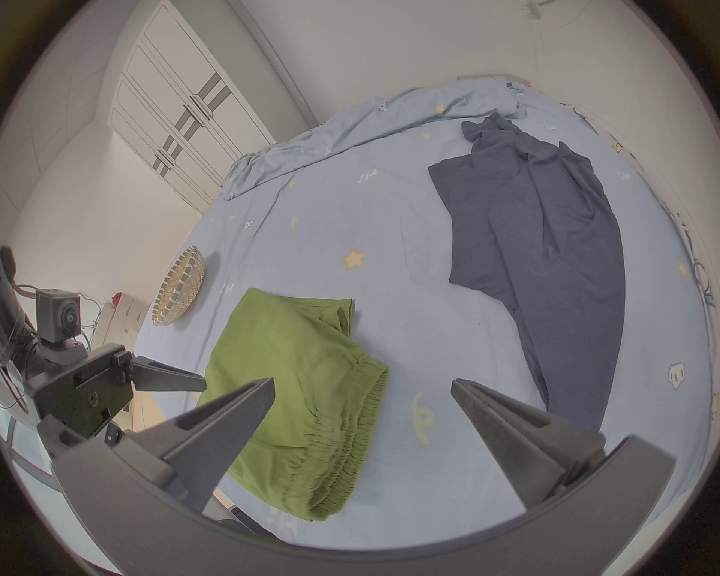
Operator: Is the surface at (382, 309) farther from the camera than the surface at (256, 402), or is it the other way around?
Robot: It's the surface at (382, 309).
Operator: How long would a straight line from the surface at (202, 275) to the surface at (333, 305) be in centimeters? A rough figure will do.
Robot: My estimate is 49 cm.
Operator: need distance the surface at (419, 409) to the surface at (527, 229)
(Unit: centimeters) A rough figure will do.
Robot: About 26 cm.
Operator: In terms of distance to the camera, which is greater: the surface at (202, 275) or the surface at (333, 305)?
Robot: The surface at (202, 275) is the more distant one.
